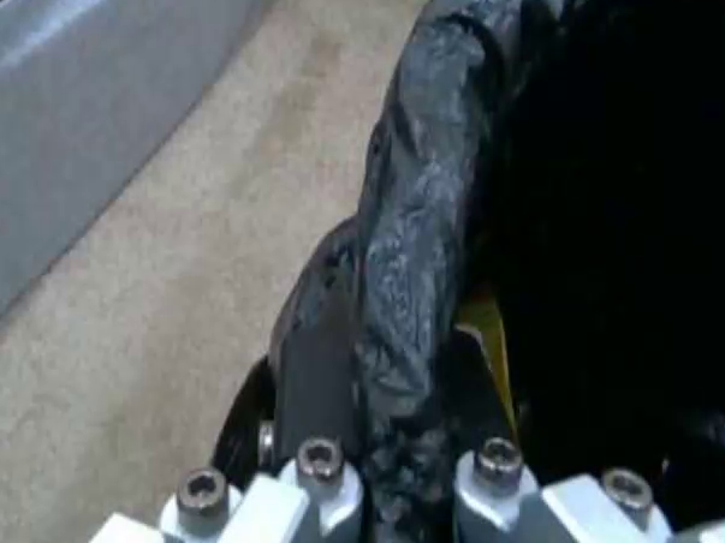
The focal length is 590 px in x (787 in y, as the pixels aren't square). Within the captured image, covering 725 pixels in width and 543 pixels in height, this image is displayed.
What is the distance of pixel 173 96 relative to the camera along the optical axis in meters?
0.641

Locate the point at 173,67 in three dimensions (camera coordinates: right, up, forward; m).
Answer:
(-0.202, 0.163, 0.622)

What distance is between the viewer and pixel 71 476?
44.2 cm

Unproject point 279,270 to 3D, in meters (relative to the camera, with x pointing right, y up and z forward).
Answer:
(-0.084, 0.000, 0.588)

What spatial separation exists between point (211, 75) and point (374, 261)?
0.651 m

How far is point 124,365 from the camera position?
1.649 feet

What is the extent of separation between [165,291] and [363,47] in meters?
0.408

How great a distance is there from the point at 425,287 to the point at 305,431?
30mm

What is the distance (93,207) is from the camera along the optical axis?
57.0 cm

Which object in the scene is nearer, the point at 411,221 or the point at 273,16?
the point at 411,221

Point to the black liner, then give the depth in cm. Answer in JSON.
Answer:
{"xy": [426, 203], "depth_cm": 11.5}

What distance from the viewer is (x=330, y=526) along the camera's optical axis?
0.297 feet

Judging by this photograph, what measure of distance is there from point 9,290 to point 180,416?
0.596 feet

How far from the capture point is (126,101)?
56.3cm

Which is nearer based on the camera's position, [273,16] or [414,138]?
[414,138]

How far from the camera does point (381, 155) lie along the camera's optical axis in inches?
4.82

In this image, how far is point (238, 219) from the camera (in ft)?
2.026
